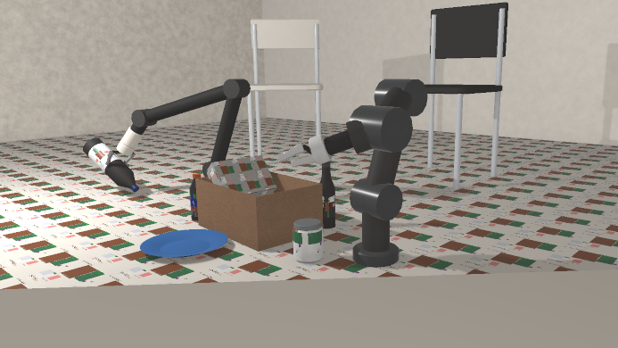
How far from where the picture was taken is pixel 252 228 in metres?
1.56

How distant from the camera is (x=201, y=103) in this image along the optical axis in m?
2.05

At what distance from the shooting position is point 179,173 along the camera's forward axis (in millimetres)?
2810

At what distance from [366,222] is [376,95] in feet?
1.19

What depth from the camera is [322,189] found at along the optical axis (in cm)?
168.9

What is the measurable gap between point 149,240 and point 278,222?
0.41m

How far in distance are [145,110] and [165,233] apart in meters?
0.74

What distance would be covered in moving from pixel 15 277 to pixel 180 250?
42.8 centimetres

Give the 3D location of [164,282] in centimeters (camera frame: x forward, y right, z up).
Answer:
(135.2, -37.5, -28.3)

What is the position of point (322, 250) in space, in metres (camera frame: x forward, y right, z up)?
(1.465, 0.039, -0.220)

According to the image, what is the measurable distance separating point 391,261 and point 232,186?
2.066ft

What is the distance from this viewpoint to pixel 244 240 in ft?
5.29

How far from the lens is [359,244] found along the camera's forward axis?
1.49m

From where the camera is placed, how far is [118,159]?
2297mm

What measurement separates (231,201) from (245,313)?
4.487ft

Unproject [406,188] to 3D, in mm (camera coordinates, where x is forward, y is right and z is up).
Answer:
(2327, 449, -68)

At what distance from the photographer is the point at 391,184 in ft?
4.53

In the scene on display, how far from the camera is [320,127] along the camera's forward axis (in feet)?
9.51
